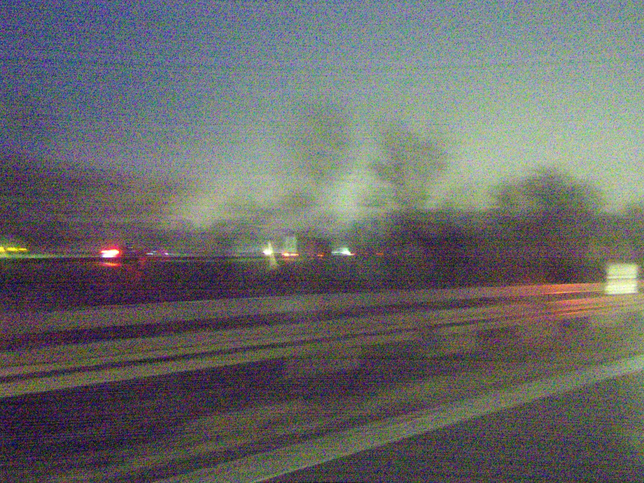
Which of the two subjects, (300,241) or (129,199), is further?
(300,241)

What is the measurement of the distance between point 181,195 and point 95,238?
5.93ft

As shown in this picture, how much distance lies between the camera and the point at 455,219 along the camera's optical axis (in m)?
14.5

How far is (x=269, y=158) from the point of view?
31.4 ft

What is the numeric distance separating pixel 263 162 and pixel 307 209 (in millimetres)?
1610

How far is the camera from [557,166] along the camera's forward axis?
1043 inches

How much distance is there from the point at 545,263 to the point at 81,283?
16657mm

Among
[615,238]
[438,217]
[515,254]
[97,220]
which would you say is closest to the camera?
[97,220]

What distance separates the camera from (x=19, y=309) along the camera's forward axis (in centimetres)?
717

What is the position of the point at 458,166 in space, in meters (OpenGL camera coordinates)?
(6.65, 3.52, -19.12)

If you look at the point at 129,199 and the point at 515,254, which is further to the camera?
the point at 515,254

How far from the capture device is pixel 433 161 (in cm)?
1926

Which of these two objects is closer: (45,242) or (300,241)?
(45,242)

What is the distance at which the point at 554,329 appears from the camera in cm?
683

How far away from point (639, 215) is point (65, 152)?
2611cm

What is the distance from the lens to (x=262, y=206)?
11293 millimetres

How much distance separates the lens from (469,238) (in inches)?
571

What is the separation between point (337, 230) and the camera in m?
9.66

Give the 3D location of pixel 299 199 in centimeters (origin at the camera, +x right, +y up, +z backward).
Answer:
(-56, 101, -1002)

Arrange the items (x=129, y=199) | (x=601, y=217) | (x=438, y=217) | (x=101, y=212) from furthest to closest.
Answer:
(x=601, y=217) → (x=438, y=217) → (x=129, y=199) → (x=101, y=212)

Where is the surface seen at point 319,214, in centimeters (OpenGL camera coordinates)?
(-6, 69, -1073)

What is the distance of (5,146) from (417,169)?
17277 millimetres

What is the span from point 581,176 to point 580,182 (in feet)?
1.21
